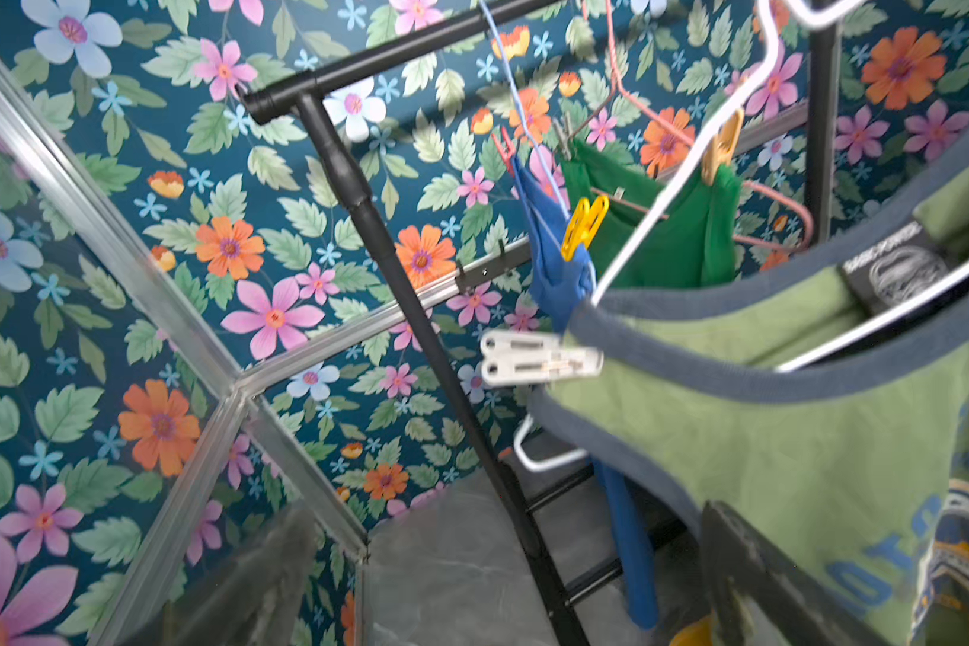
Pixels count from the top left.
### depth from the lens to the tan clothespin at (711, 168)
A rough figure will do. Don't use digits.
Thirteen inches.

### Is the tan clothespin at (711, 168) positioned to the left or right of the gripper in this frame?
Right.

